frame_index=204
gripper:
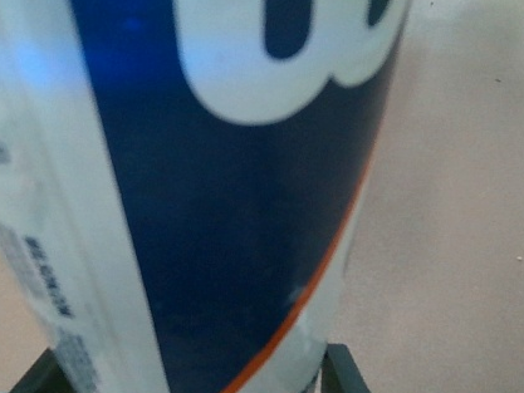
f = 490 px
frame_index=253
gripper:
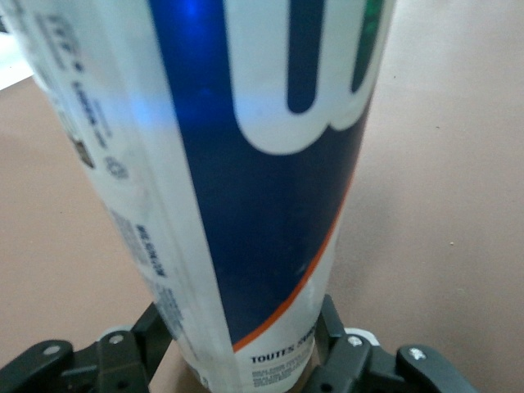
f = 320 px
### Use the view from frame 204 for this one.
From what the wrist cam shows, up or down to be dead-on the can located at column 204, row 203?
Up.

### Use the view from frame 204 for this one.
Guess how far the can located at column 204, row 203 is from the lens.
6.1 centimeters.

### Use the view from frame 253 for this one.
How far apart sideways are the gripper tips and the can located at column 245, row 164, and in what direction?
0.7 centimeters right.

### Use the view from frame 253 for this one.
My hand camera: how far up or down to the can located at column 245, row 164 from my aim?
7.8 centimeters up.

